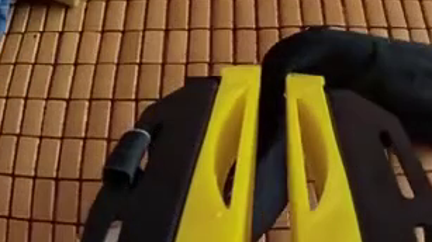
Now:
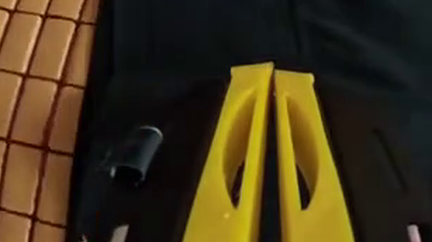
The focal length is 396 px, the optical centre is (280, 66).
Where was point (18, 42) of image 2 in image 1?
[76, 118]
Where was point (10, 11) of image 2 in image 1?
[66, 100]
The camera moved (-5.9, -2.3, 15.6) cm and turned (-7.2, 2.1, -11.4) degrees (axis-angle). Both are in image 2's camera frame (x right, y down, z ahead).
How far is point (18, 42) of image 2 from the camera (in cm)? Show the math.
Match in image 1: (76, 118)
Lens distortion: too large to triangulate
Depth ~ 25.1 cm
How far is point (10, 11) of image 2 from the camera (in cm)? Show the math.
Match in image 1: (66, 100)
Lens distortion: too large to triangulate
Depth ~ 25.8 cm
